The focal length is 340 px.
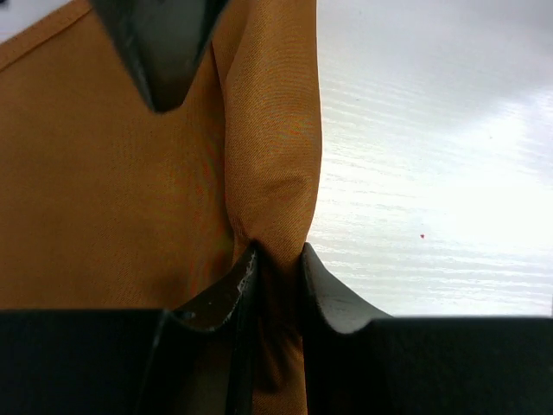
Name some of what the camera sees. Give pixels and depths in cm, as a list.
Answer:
- napkin (104, 190): 14.6 cm

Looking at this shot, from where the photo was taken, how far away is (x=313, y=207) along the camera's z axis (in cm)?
15.1

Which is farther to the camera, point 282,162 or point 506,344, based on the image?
point 282,162

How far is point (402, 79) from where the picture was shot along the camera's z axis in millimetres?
180

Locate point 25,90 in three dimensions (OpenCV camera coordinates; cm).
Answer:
(-10.7, -5.0, 14.0)

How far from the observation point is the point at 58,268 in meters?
0.14

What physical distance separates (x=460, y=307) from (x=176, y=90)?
0.587 feet

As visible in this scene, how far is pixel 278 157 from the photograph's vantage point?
5.57 inches

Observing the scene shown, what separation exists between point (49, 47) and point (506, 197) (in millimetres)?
241

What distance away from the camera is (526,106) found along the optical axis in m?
0.20

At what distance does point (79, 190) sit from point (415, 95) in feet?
0.56

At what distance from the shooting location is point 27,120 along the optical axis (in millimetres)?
140

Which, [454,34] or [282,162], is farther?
[454,34]

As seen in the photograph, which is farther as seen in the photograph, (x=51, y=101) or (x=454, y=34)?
(x=454, y=34)

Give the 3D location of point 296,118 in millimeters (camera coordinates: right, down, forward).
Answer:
(7, -39, 147)

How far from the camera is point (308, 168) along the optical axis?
0.482 ft

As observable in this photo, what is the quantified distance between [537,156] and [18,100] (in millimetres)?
267

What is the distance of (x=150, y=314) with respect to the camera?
3.5 cm
